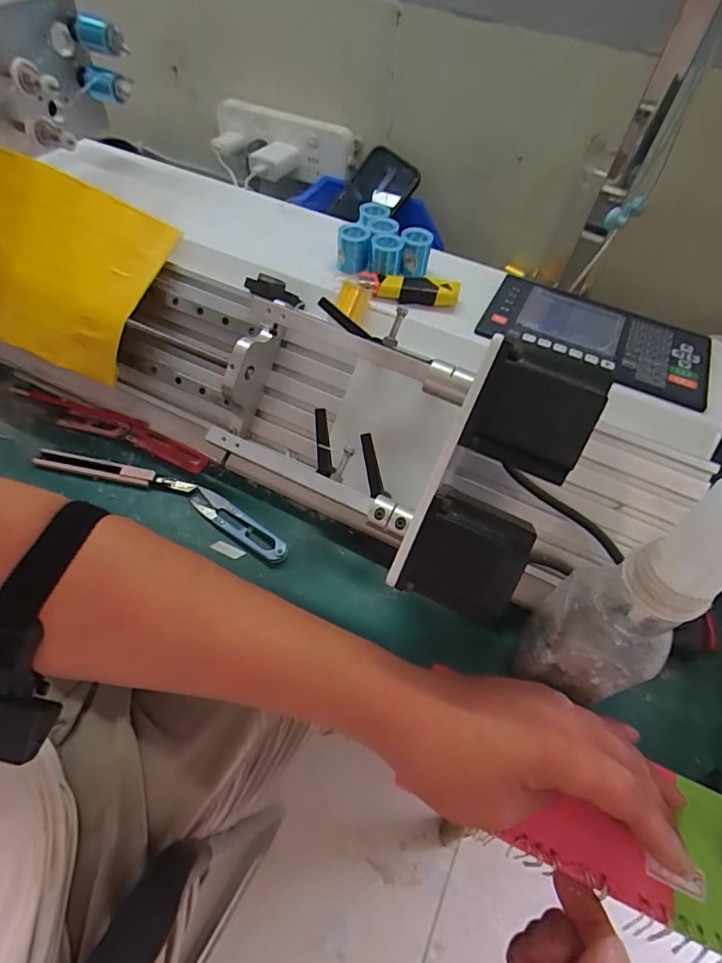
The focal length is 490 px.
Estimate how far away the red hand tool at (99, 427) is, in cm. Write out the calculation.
Edges: (12, 391), (210, 463)
Actual span parallel to the image plane ~ 19.4 cm
Span in pixels = sqrt((210 - 12)**2 + (463 - 391)**2) = 211 px
Distance from the camera = focal length * actual span / span in pixels = 490 * 19.4 / 211 = 45.1 cm
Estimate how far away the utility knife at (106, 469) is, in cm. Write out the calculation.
Edges: (34, 457), (197, 488)
Actual span parallel to the image plane ~ 14.3 cm
Span in pixels = sqrt((197 - 34)**2 + (488 - 457)**2) = 166 px
Distance from the camera = focal length * actual span / span in pixels = 490 * 14.3 / 166 = 42.2 cm
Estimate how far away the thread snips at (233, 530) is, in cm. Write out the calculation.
Edges: (193, 493), (285, 559)
Actual span parallel to the image plane ~ 9.3 cm
Span in pixels = sqrt((285 - 193)**2 + (559 - 493)**2) = 113 px
Distance from the camera = focal length * actual span / span in pixels = 490 * 9.3 / 113 = 40.3 cm
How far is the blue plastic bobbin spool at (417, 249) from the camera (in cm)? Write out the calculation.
Edges: (416, 227), (416, 278)
Actual span parallel to the image plane ~ 4.2 cm
Span in pixels = 278 - 227 = 51 px
Distance from the camera = focal length * actual span / span in pixels = 490 * 4.2 / 51 = 40.4 cm
